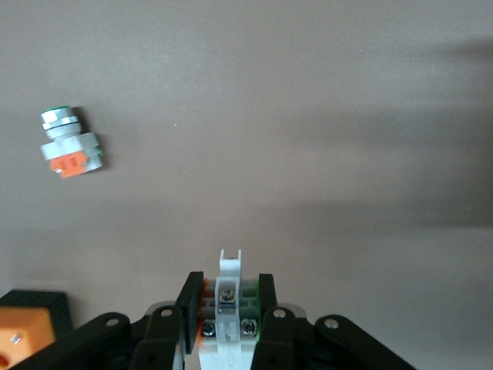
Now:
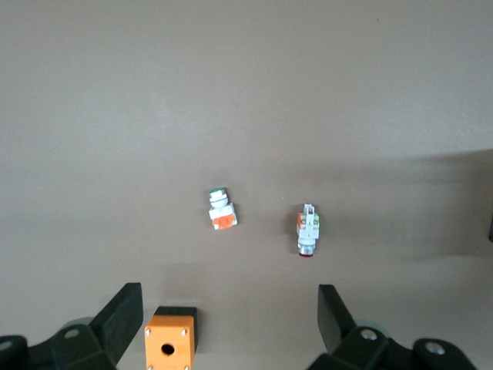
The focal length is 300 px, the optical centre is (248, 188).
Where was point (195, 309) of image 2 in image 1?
[62, 294]
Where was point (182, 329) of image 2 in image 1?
[15, 333]
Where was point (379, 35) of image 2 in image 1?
out of view
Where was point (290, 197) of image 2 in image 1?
[187, 124]
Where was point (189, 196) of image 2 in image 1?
[22, 121]
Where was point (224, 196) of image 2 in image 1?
[70, 119]
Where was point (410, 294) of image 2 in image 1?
[386, 283]
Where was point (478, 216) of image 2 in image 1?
out of view
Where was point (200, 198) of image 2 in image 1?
[40, 125]
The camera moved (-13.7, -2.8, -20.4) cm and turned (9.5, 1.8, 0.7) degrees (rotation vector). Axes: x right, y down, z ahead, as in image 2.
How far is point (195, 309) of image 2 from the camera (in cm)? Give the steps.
In image 1: (62, 294)
Lens distortion: small
Corrected for the turn = (62, 294) rotated by (-9.5, -1.8, -0.7) degrees = (35, 360)
Parallax in x = 35 − 195 = -160 px
Pixels from centre = 35 − 248 = -213 px
Depth = (focal length × move right − pixels from centre × move ahead) / parallax = (300 × (-13.7) − (-213) × (-20.4)) / (-160) = (-4110 − 4345.2) / (-160) = -8455.2 / (-160) = 52.8 cm
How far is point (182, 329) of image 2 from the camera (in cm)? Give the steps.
In image 1: (15, 333)
Lens distortion: small
Corrected for the turn = (15, 333) rotated by (-9.5, -1.8, -0.7) degrees = (-24, 409)
Parallax in x = -24 − 182 = -206 px
Pixels from centre = -24 − 248 = -272 px
Depth = (focal length × move right − pixels from centre × move ahead) / parallax = (300 × (-13.7) − (-272) × (-20.4)) / (-206) = (-4110 − 5548.8) / (-206) = -9658.8 / (-206) = 46.9 cm
